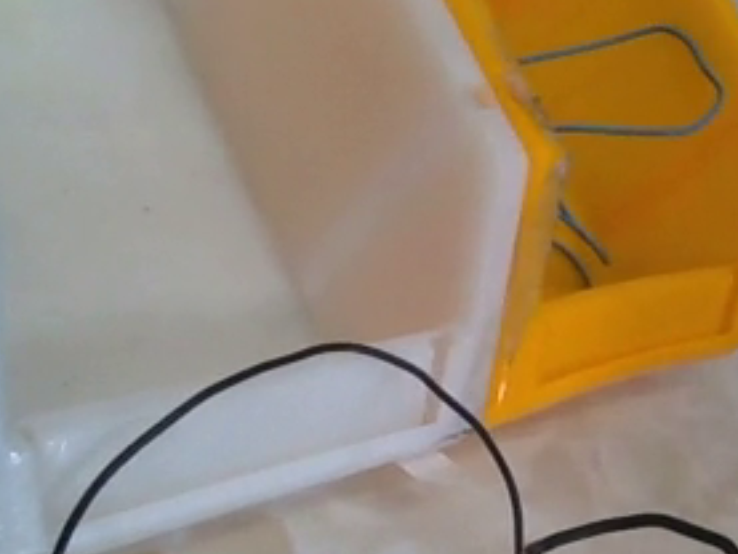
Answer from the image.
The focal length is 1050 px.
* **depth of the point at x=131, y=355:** 23.8cm
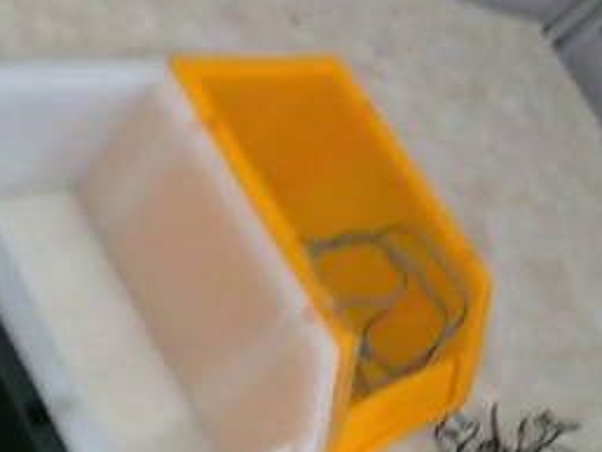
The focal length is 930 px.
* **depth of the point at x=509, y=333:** 57.0cm
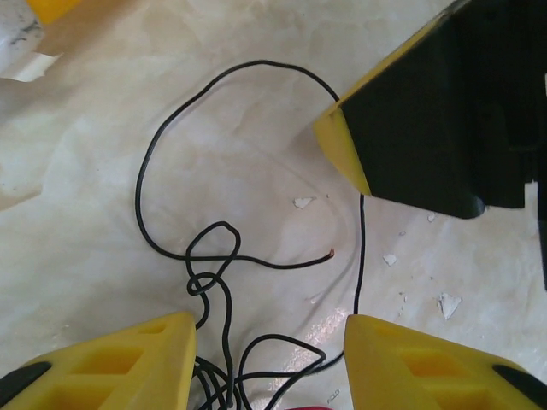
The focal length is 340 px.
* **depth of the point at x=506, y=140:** 8.7cm
